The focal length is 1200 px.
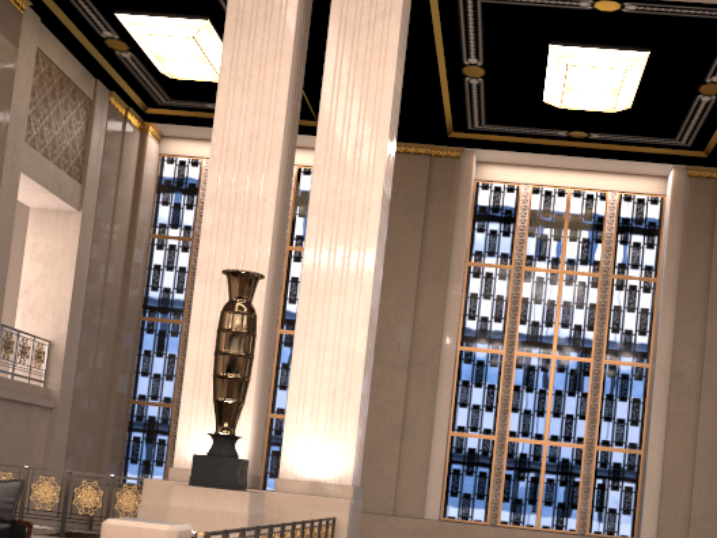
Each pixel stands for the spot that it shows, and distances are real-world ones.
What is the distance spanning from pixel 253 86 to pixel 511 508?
8.82 metres

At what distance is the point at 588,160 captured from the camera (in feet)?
60.3

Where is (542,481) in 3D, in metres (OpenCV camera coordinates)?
(2.82, 3.25, 18.04)

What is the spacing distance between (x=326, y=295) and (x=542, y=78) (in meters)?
5.64

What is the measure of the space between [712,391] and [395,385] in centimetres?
469

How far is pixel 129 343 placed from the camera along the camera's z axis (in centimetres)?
1886

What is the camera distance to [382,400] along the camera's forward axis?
17.9m

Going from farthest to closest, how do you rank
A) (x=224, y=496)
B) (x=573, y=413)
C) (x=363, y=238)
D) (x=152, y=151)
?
(x=152, y=151), (x=573, y=413), (x=363, y=238), (x=224, y=496)

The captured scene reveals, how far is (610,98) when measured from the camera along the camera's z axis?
15.4m

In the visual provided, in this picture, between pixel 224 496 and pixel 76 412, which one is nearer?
pixel 224 496

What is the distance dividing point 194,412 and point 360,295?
1.93 m

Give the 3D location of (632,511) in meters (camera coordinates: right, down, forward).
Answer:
(4.17, 3.68, 17.81)

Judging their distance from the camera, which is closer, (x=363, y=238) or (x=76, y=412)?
(x=363, y=238)

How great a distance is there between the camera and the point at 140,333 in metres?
19.2

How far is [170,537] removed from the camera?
590 cm

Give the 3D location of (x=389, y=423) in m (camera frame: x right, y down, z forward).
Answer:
(0.46, 2.32, 17.84)

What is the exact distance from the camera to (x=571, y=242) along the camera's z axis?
18703 mm

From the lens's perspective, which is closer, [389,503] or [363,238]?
[363,238]

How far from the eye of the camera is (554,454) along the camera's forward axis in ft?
59.4

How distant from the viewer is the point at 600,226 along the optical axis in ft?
61.4

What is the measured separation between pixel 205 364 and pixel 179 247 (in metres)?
8.16

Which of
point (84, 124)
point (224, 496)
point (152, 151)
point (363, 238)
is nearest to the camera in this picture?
point (224, 496)

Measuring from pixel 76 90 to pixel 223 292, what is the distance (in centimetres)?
627
